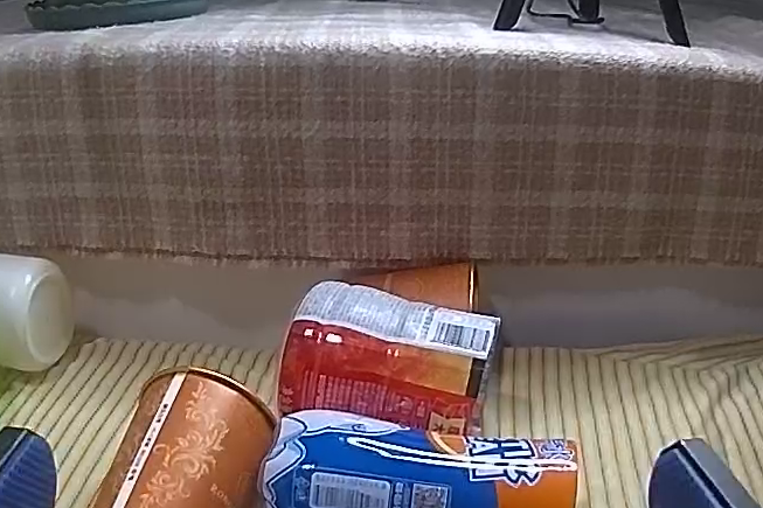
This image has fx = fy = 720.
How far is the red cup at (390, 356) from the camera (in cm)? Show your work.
Real size ≈ 9.5 cm
Opposite edges: (285, 345), (490, 368)
Size in the image = √((490 − 285)² + (368 − 345)²) = 206 px
Depth = focal length × real size / size in the image = 720 × 9.5 / 206 = 33.2 cm
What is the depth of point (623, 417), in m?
0.37
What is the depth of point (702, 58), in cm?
38.5
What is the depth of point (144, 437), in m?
0.28
